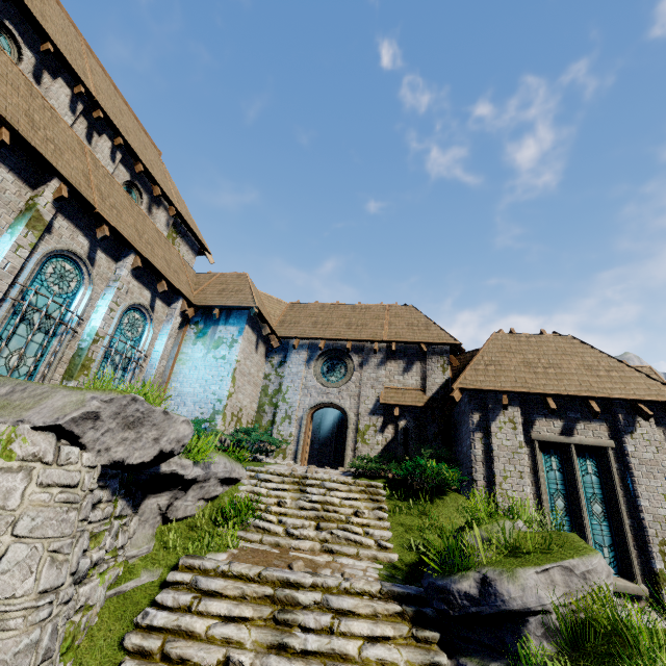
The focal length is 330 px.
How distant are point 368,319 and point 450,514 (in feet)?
32.8

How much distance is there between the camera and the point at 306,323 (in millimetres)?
17828

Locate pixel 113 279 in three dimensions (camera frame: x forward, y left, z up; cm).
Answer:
(1105, 727, 178)

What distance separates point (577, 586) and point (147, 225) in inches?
671

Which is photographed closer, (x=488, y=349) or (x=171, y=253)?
(x=488, y=349)

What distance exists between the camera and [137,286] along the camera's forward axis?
40.4 feet

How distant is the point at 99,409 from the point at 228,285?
12.3 m

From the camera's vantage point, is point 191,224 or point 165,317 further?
point 191,224

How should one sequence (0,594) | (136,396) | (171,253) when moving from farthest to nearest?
(171,253), (136,396), (0,594)

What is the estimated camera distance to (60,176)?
29.2 ft

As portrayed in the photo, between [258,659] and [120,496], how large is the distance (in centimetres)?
341

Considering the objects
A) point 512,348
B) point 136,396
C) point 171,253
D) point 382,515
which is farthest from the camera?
point 171,253

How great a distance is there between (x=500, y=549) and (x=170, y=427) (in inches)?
241

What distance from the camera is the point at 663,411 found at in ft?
34.8

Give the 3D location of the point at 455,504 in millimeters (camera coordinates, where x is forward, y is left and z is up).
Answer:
(10109, -3712, -5197)

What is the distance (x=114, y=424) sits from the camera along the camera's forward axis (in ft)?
16.5

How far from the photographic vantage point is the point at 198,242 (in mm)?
20484

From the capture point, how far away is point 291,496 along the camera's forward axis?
9.74 metres

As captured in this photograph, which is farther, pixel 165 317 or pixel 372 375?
pixel 372 375

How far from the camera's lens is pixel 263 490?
9.84 metres

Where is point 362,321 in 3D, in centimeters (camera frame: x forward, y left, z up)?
(1762, -157, 63)

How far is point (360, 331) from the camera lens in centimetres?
1673

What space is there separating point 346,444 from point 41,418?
37.7ft
